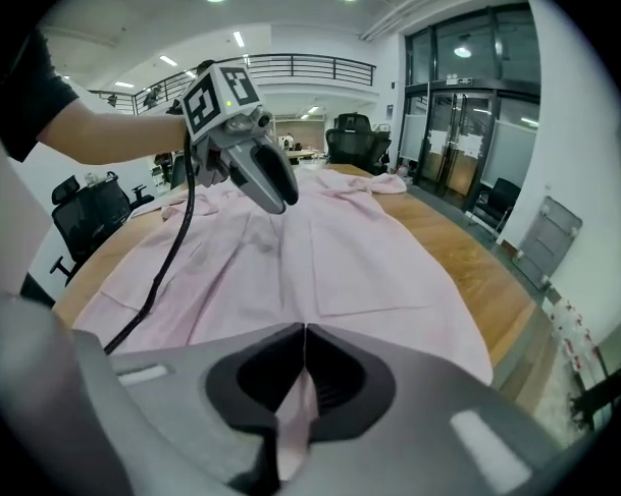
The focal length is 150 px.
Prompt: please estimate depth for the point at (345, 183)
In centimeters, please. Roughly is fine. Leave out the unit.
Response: 44

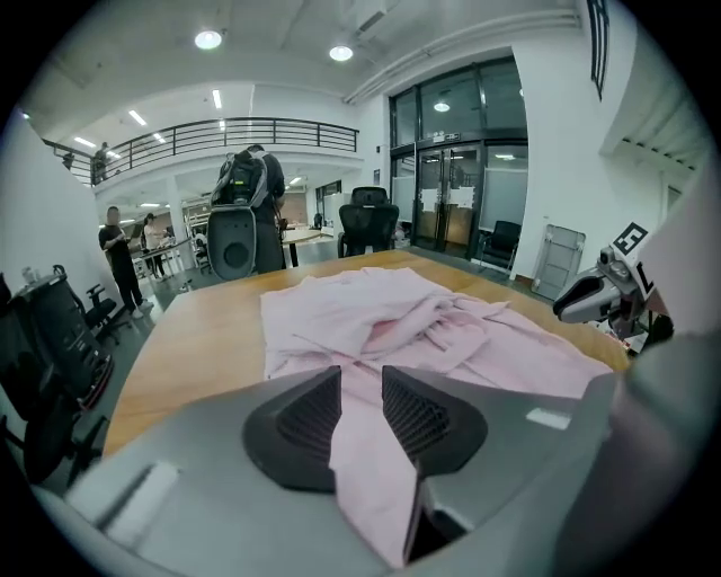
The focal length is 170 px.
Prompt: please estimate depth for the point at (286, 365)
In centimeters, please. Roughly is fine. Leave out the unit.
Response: 22

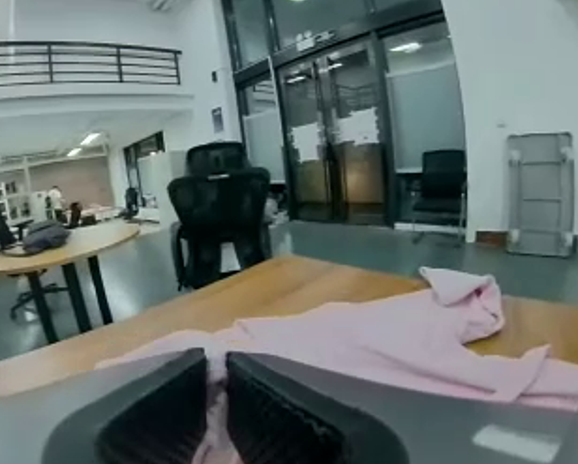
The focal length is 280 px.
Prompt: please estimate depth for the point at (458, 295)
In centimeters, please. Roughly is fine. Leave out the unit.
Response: 49

